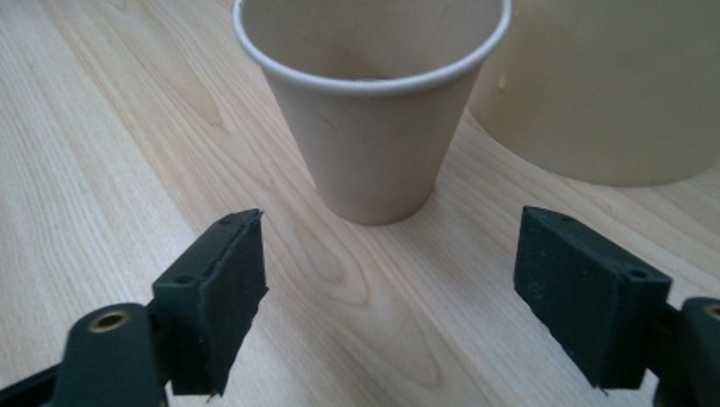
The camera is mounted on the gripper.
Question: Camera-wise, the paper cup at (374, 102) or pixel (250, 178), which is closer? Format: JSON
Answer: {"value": "paper cup at (374, 102)"}

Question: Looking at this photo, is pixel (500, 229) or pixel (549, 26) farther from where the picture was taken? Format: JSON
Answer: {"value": "pixel (500, 229)"}

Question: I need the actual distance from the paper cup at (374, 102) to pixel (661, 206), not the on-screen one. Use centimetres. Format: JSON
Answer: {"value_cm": 14}

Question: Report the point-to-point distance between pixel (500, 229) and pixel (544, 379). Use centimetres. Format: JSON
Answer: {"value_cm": 6}

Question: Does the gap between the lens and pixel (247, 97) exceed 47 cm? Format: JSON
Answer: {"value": false}

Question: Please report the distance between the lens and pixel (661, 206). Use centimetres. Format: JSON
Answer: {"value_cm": 15}

